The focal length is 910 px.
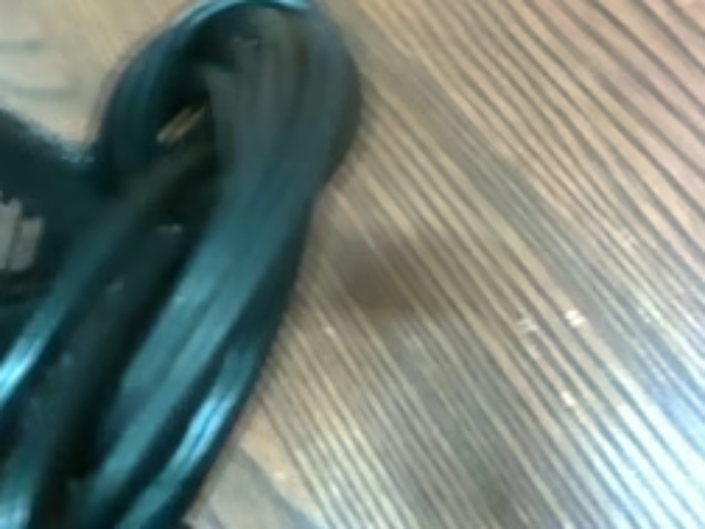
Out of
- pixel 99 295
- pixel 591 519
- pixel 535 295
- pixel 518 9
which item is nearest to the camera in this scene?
pixel 99 295

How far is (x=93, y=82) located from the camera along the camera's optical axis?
31.8cm

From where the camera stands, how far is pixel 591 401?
0.228 m

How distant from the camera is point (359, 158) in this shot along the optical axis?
270 mm

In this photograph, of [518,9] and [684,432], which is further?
[518,9]

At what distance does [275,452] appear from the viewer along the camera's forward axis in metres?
0.248

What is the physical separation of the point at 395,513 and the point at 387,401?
0.094 ft

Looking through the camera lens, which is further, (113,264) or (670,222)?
(670,222)

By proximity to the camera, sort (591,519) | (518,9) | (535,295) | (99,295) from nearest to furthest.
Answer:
1. (99,295)
2. (591,519)
3. (535,295)
4. (518,9)

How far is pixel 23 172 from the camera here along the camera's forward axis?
146 mm

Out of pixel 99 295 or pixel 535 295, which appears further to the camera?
pixel 535 295

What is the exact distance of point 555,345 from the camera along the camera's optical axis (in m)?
0.235

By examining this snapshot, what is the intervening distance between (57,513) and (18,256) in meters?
0.068

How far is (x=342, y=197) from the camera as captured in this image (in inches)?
10.54

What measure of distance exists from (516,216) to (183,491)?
16.1 cm

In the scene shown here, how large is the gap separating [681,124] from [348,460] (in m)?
0.115

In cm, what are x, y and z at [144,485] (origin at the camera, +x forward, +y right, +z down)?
(10.3, -2.4, 2.6)

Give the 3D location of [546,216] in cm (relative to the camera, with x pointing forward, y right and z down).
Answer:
(24.6, 4.7, -1.2)

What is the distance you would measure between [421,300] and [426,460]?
0.138ft

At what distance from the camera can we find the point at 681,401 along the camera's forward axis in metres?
0.222

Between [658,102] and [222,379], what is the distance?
6.82 inches

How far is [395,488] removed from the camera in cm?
23.5

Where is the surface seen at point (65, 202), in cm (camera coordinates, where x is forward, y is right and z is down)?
(15.3, -5.0, -1.1)
